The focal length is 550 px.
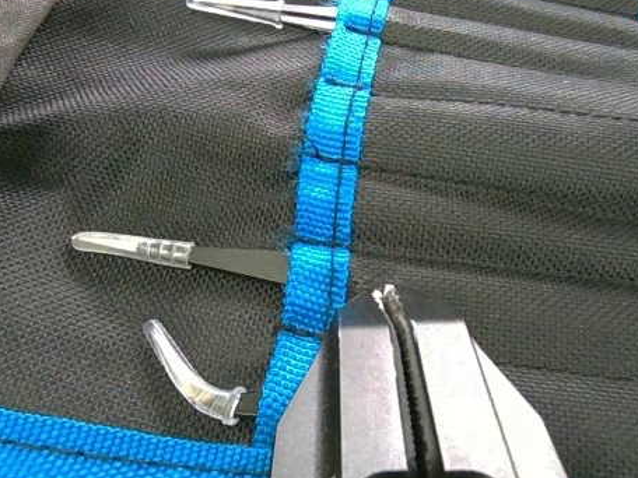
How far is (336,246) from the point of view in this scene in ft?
0.389

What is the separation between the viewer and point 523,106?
0.112 metres

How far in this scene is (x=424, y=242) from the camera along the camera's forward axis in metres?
0.121

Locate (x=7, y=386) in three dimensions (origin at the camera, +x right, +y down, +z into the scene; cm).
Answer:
(-5.3, 2.5, 9.3)

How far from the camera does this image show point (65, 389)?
0.093m

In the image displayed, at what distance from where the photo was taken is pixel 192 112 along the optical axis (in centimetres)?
11.6

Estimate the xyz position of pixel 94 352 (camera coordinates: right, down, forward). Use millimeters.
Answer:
(-40, 20, 96)

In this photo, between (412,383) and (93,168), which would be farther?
(93,168)

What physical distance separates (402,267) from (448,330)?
0.144 feet

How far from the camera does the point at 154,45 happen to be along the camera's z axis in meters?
0.145

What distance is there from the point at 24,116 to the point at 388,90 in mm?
90

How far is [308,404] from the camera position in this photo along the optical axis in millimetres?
67

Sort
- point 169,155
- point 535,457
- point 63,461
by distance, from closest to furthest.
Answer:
point 535,457 → point 63,461 → point 169,155

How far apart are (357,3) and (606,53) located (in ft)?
0.201

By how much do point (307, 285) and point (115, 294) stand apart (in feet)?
0.120

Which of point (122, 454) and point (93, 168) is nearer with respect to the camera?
point (122, 454)

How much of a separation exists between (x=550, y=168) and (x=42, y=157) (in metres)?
0.116

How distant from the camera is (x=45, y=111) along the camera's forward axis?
13.8cm

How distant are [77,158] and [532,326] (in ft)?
0.357

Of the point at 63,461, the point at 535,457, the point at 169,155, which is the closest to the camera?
the point at 535,457

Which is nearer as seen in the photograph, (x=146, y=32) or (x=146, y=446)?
(x=146, y=446)

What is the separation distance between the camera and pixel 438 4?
13.7 centimetres

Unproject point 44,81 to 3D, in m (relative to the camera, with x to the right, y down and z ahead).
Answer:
(-0.062, -0.036, 0.126)
